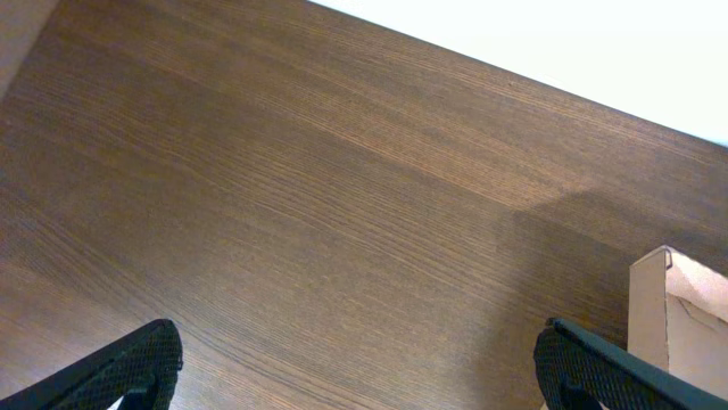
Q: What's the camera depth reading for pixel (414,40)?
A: 17.4in.
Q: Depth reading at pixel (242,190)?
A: 16.6in.
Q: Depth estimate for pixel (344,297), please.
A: 15.7in.
